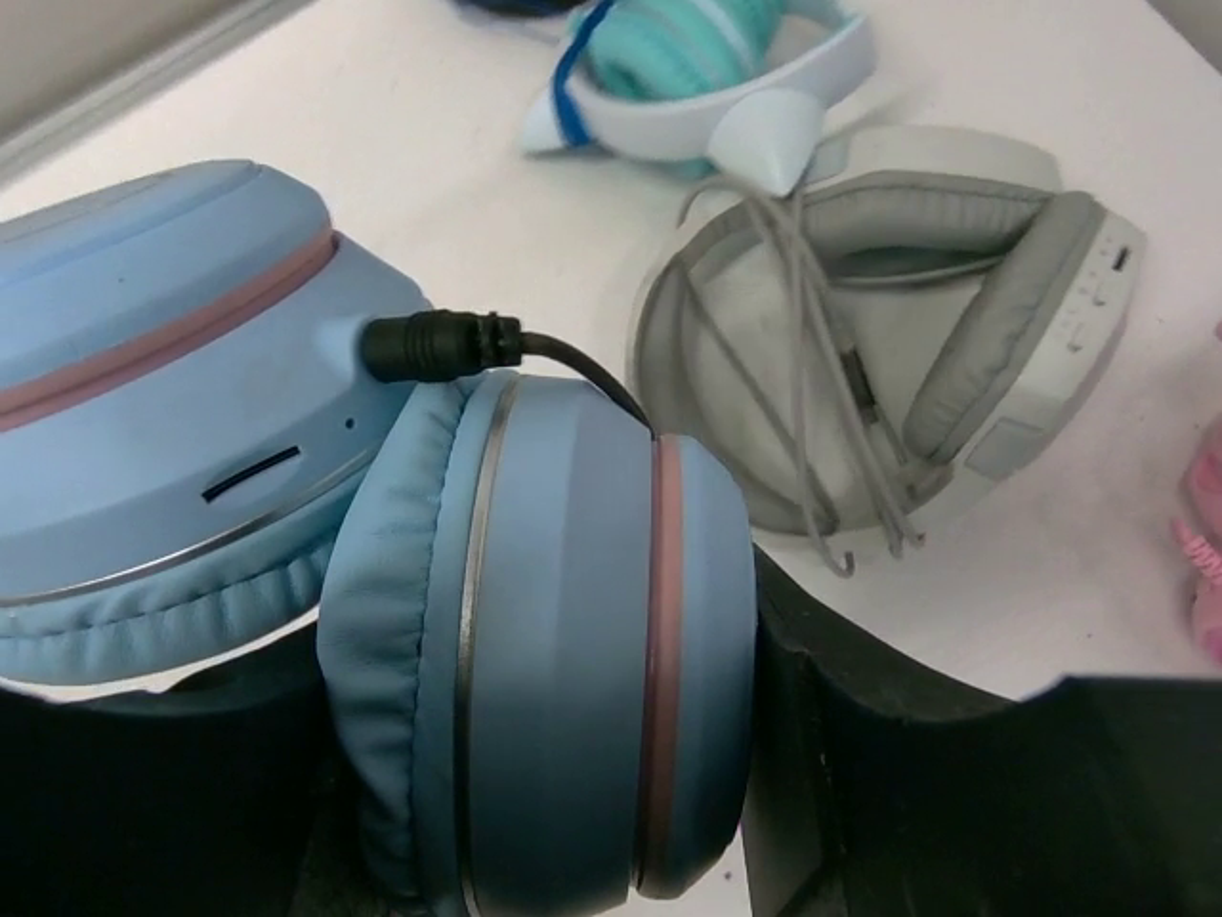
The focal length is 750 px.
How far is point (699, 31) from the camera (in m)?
0.325
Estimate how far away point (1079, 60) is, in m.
0.391
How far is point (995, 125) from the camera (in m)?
0.388
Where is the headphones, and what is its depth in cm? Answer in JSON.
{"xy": [957, 358], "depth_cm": 28.5}
